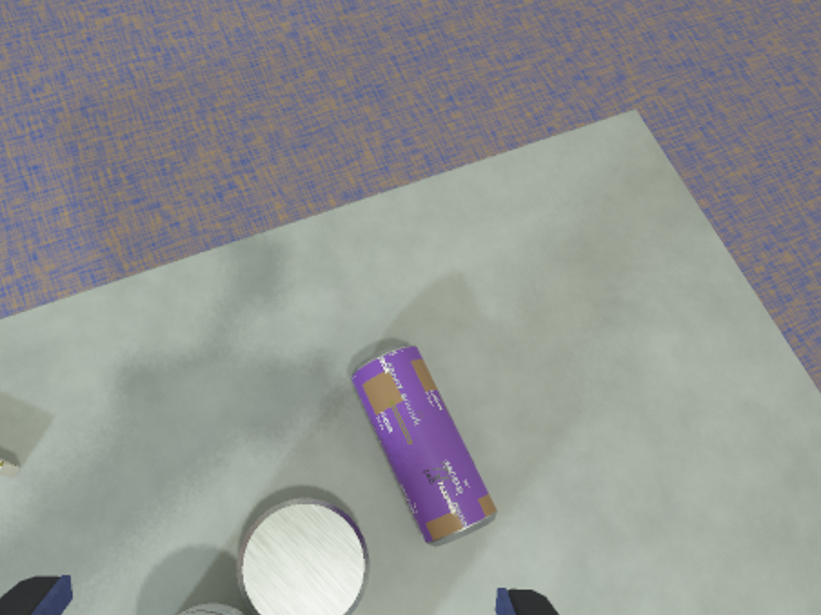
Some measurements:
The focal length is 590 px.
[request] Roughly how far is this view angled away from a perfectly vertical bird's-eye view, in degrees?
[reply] 25
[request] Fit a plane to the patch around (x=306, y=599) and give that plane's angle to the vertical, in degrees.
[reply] 90
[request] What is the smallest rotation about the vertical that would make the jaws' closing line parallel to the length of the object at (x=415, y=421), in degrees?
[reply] 64
